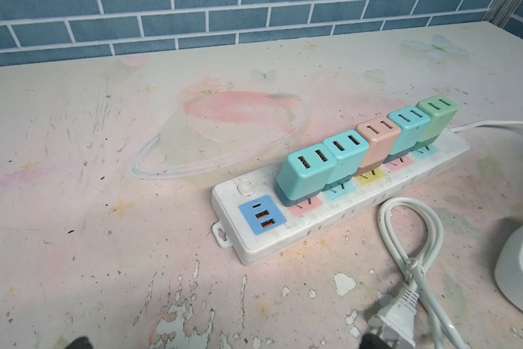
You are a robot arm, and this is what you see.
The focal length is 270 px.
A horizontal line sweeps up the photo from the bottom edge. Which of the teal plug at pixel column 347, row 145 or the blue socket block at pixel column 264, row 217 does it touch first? The blue socket block
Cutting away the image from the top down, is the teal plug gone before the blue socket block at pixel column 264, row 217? Yes
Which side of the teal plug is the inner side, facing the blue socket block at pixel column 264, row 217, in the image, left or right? Left
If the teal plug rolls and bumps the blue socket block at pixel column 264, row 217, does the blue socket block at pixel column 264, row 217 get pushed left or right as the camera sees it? Left
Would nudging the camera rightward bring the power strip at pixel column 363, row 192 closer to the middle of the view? Yes
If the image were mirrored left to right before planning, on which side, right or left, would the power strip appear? Left
